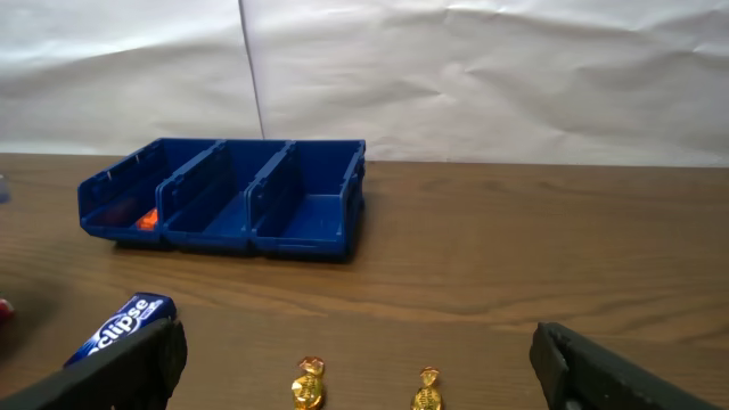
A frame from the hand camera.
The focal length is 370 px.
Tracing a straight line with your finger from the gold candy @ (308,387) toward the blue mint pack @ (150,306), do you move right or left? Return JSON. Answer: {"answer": "left"}
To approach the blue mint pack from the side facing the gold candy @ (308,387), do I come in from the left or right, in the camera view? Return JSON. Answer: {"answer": "right"}
